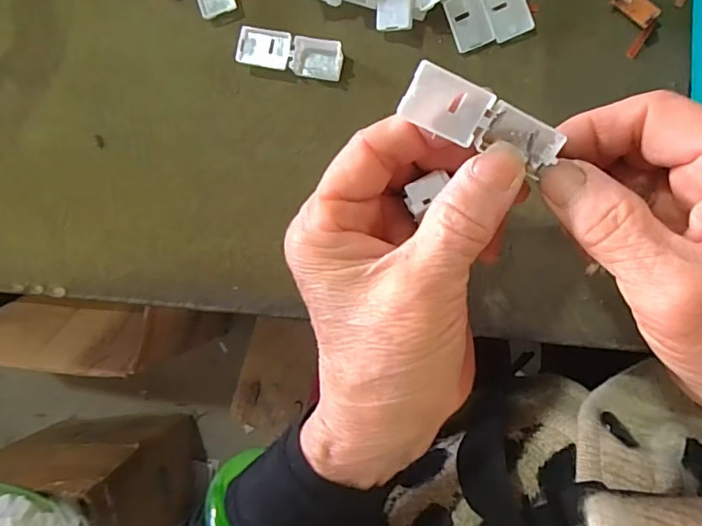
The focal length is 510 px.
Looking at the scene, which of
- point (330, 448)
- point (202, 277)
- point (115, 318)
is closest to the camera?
point (330, 448)

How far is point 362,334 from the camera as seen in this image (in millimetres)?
169

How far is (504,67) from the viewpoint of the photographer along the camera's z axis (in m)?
0.256

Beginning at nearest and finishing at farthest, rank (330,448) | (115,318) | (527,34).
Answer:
(330,448)
(527,34)
(115,318)

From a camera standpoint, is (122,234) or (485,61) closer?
(485,61)

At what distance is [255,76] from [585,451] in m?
0.260

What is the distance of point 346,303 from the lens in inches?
6.84

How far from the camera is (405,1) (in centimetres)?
24.8

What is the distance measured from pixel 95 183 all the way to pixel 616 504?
0.295m

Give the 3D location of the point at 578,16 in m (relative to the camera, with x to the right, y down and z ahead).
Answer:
(0.116, -0.126, 0.251)

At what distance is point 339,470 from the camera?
19.7cm

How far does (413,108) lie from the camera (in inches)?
6.38

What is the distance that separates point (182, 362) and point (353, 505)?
0.942 meters

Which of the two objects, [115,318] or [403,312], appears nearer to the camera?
[403,312]

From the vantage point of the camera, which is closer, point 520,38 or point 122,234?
point 520,38

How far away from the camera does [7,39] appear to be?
0.978ft

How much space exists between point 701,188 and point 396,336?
0.336 feet

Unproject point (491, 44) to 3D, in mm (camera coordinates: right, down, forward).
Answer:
(73, -114, 258)

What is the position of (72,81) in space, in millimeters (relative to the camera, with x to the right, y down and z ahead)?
(-163, -106, 294)

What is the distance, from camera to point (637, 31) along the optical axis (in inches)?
9.67

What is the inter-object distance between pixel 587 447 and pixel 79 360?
726mm

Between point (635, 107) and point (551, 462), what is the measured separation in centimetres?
18.5

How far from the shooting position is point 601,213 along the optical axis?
0.512ft
